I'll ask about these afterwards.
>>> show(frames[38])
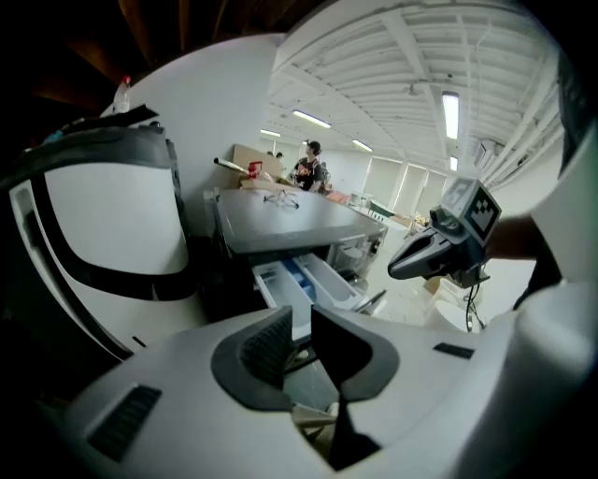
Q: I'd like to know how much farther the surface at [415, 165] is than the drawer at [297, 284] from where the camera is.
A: ~4.09 m
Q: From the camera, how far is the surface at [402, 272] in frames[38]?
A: ~0.18 m
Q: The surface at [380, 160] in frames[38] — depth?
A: ~5.27 m
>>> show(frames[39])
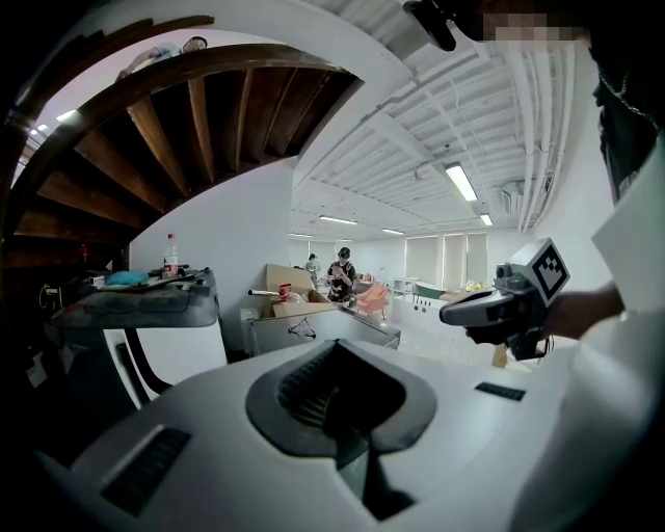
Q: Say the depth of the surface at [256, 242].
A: ~1.69 m
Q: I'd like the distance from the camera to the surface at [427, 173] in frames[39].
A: ~1.91 m
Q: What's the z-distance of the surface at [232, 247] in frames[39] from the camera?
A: ~1.53 m
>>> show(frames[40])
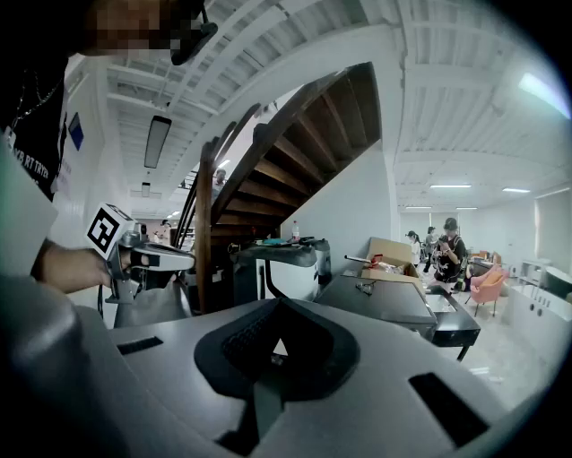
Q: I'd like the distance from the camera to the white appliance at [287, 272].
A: ~0.90 m
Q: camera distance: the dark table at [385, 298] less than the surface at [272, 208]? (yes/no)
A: yes
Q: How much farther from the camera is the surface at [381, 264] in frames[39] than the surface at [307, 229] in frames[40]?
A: 5.03 m
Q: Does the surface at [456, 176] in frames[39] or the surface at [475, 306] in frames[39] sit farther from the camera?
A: the surface at [456, 176] in frames[39]
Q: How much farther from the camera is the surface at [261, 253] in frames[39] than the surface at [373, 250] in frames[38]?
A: 1.25 m
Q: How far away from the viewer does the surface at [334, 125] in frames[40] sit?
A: ~1.12 m
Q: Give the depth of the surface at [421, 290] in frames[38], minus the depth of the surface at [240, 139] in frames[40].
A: 0.61 m
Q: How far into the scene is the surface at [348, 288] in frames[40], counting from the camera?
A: ~0.80 m
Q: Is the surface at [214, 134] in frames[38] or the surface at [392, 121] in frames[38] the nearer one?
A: the surface at [214, 134] in frames[38]
